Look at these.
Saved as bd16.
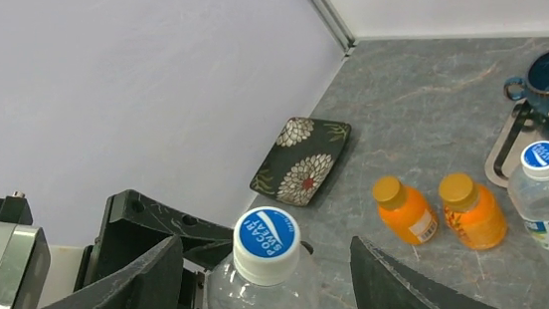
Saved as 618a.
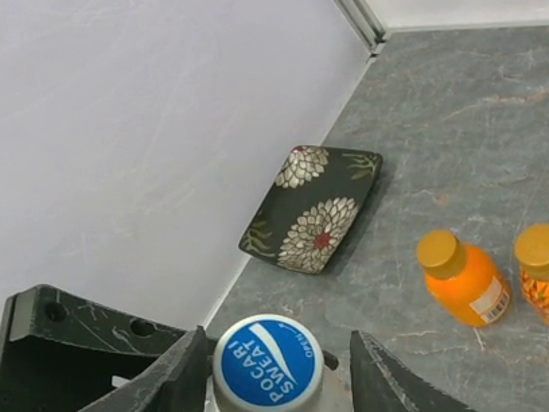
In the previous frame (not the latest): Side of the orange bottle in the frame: right.
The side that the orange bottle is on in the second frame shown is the right.
